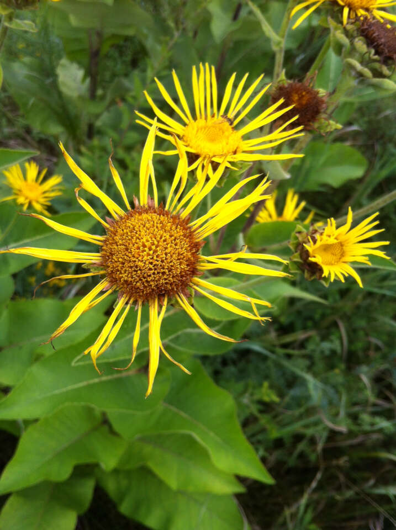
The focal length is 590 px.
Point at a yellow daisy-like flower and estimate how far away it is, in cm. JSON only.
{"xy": [219, 121], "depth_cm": 21.5}
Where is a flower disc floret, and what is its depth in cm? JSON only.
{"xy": [150, 254], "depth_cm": 18.9}
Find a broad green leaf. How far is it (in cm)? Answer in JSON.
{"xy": [197, 422], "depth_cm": 26.1}
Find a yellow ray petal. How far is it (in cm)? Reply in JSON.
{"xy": [153, 344], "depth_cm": 18.1}
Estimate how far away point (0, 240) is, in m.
0.236
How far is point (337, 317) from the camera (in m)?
0.345
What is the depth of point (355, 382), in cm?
33.4
